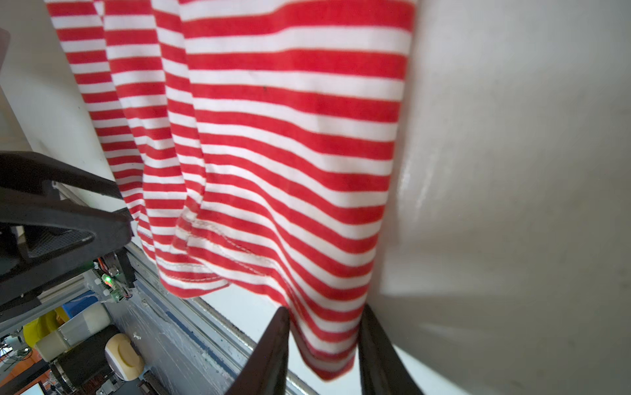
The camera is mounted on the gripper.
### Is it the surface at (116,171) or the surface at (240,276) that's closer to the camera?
The surface at (240,276).

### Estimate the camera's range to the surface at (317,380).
~5.3 in.

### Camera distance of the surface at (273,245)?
~3.8 in.

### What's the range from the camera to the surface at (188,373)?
~12.1 in.

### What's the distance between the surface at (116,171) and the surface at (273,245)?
~4.9 in.

